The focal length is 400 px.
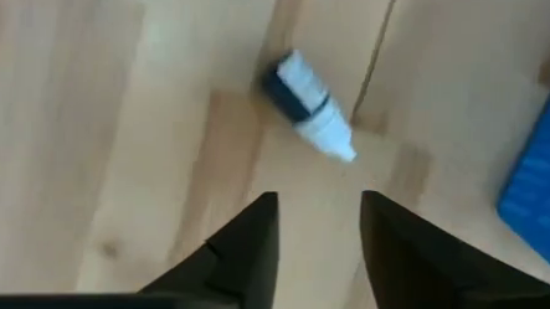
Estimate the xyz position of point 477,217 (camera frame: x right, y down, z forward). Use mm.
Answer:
(94, 29, 184)

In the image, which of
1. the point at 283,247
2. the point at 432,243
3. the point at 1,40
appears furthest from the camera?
the point at 283,247

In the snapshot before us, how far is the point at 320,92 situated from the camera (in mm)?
145

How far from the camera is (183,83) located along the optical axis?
0.15 metres

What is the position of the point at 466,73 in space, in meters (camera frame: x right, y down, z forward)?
(0.082, -0.035, 0.170)

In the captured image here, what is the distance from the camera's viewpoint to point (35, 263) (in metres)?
0.16

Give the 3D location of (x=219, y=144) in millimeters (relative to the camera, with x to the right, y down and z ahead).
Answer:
(-22, -4, 159)

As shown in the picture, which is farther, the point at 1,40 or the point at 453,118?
the point at 453,118

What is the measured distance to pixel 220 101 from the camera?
15.6cm

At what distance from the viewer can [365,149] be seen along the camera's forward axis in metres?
0.17

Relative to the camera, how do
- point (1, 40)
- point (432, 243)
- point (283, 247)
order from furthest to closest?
point (283, 247) → point (1, 40) → point (432, 243)

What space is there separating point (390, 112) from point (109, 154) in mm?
113

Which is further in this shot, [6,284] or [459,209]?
[459,209]

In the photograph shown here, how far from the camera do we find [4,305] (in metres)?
0.04

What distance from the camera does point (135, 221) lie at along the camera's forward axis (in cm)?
16.0

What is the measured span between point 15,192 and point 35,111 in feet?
0.10

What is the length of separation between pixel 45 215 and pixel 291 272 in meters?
0.10

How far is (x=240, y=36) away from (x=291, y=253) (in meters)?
0.09

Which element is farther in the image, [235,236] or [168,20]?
[168,20]

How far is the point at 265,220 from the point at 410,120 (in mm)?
106

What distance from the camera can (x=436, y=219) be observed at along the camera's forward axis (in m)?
0.18

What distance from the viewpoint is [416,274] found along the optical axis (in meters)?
0.07
